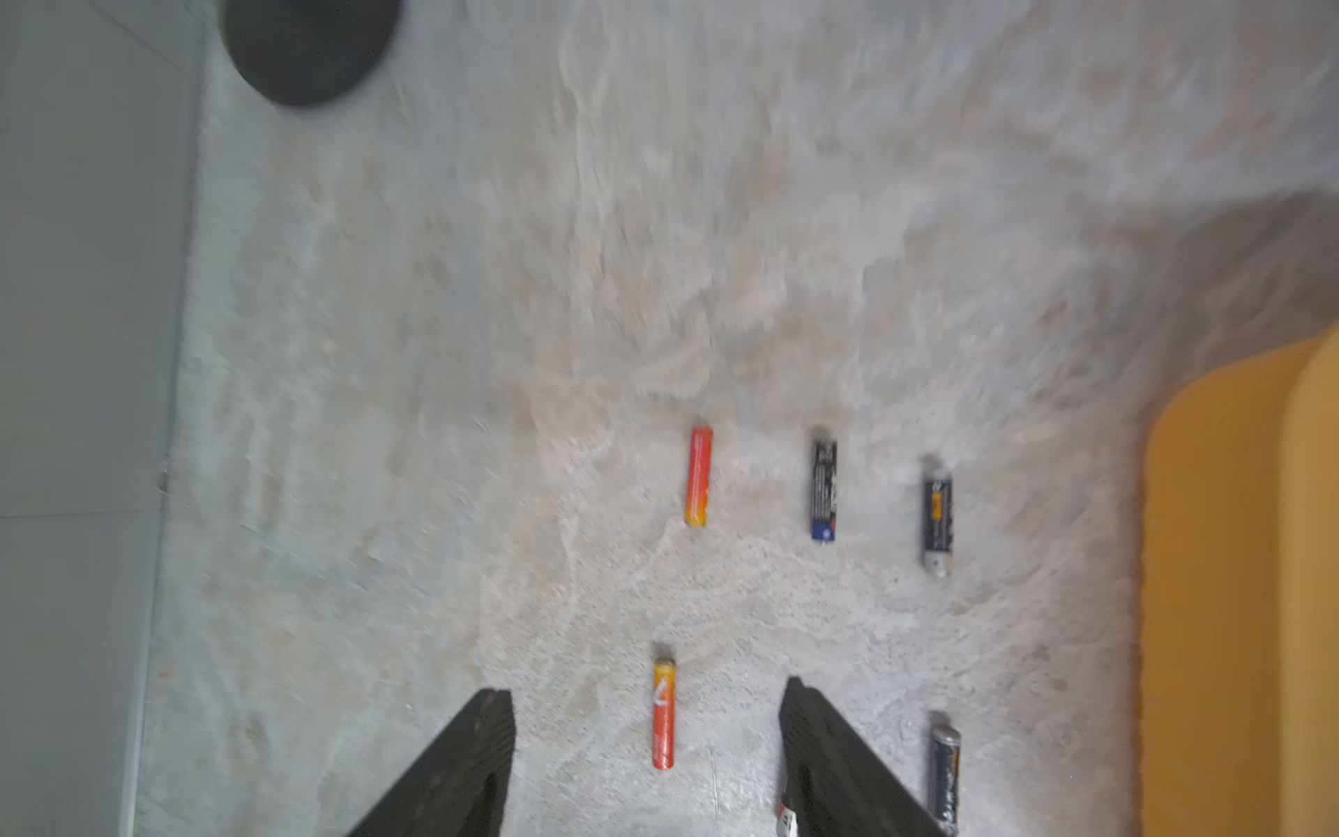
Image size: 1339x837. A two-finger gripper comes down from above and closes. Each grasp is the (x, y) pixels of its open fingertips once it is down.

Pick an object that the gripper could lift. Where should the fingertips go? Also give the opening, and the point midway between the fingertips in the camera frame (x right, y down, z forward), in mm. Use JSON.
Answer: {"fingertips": [[811, 592], [838, 389]], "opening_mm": 86, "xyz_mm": [76, 23, 209]}

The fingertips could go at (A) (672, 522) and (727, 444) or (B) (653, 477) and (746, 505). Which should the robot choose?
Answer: B

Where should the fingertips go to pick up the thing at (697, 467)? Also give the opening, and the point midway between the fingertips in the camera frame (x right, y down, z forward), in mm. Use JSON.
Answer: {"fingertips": [[667, 472], [734, 476]], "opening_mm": 32, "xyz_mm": [22, 18, 219]}

